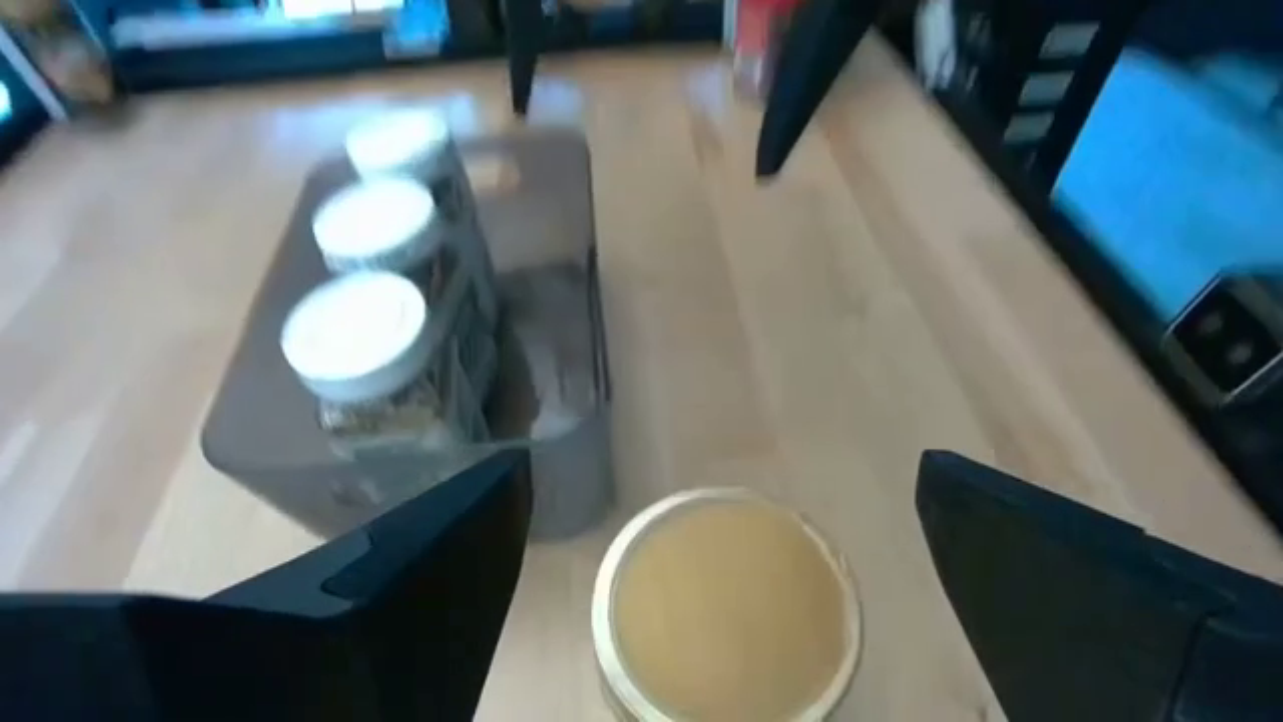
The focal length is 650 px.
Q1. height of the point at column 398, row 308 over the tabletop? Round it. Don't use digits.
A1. Eleven centimetres

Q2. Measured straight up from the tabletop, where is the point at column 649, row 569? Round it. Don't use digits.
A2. Eleven centimetres

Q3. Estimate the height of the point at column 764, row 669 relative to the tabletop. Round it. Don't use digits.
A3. Eleven centimetres

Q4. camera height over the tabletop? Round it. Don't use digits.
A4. Twenty-five centimetres

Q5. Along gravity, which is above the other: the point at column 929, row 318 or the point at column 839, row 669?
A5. The point at column 839, row 669

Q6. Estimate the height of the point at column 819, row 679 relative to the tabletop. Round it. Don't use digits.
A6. Eleven centimetres

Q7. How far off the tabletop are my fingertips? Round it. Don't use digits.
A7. Fifteen centimetres

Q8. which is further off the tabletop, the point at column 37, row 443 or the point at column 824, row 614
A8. The point at column 824, row 614

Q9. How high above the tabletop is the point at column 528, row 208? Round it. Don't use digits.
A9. Four centimetres

